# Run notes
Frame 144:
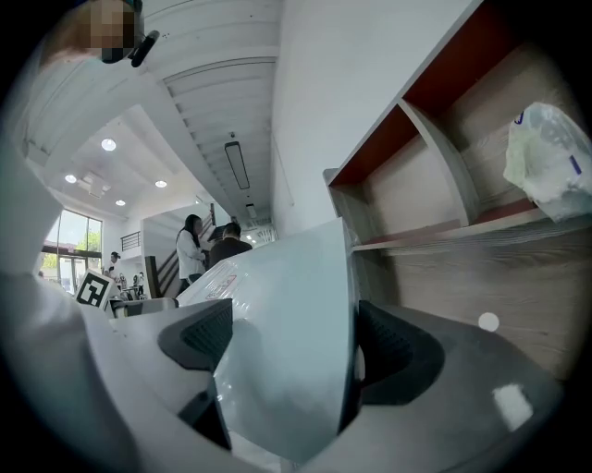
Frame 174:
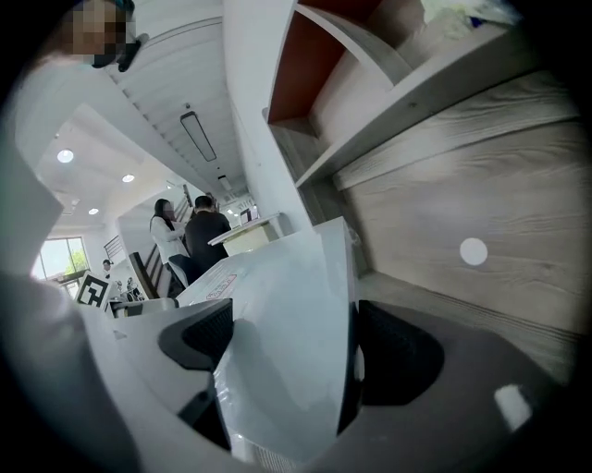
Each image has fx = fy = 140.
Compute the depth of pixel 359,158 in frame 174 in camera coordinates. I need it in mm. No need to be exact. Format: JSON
{"estimate_mm": 272}

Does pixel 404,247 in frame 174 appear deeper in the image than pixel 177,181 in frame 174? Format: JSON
{"estimate": false}

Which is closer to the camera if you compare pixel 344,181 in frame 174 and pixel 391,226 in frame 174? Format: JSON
{"estimate": "pixel 391,226 in frame 174"}

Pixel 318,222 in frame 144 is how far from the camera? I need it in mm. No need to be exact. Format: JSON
{"estimate_mm": 935}

